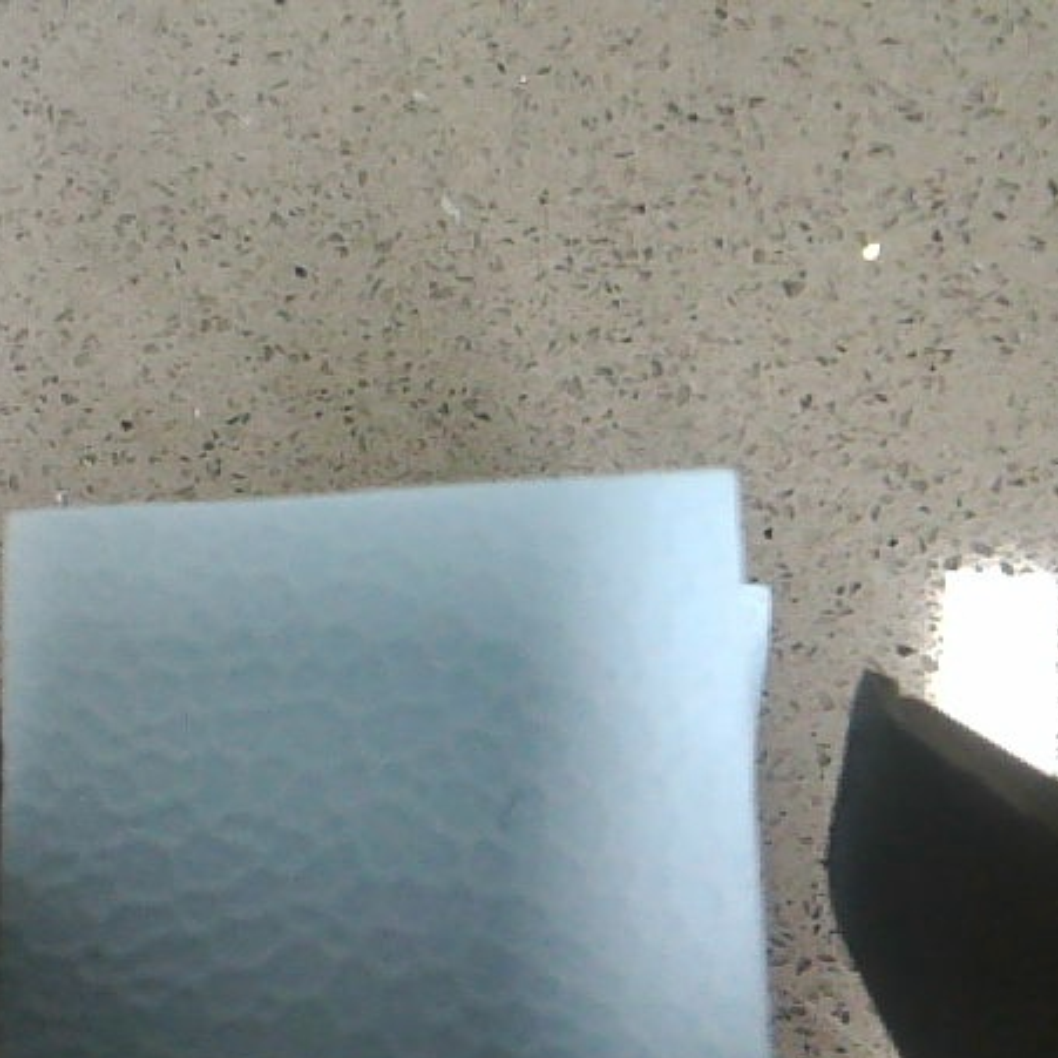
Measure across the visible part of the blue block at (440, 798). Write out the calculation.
True size ≈ 5.6 cm
Opposite edges: (5, 798), (754, 798)
Apparent size = 754 - 5 = 749 px
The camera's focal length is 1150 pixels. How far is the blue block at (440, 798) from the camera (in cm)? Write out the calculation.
Depth = focal length × true size / apparent size = 1150 × 5.6 / 749 = 8.6 cm
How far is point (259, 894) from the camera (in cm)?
8.5
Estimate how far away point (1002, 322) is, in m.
0.20
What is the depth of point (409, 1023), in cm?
8.2
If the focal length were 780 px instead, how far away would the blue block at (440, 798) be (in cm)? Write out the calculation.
Depth = focal length × true size / apparent size = 780 × 5.6 / 749 = 5.8 cm
